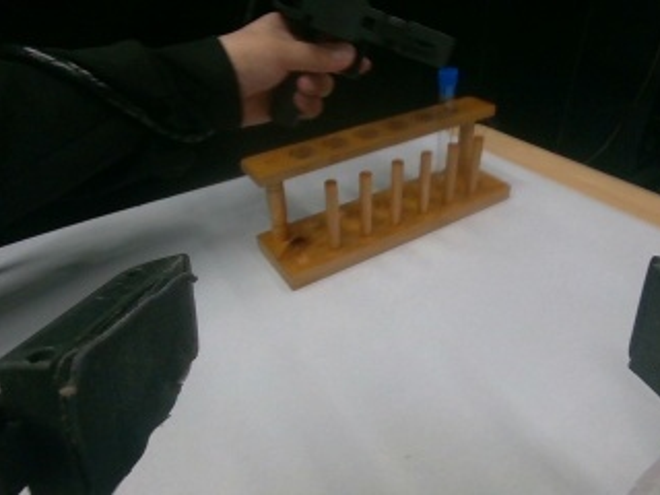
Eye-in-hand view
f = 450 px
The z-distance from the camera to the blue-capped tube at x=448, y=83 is 15 in.
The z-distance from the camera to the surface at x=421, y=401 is 10 in.
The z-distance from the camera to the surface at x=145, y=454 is 10 in.
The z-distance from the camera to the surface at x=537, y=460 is 9 in.
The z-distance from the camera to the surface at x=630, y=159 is 54 in.
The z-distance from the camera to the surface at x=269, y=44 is 13 in.
